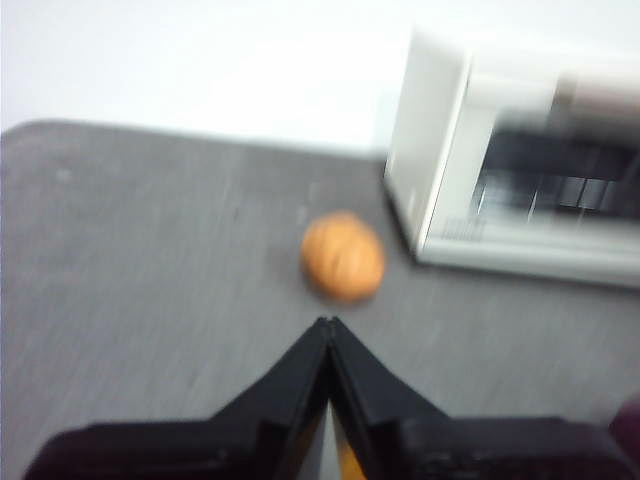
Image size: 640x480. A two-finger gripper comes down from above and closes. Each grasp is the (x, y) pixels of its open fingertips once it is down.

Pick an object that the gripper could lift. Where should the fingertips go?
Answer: [[296, 243], [383, 281]]

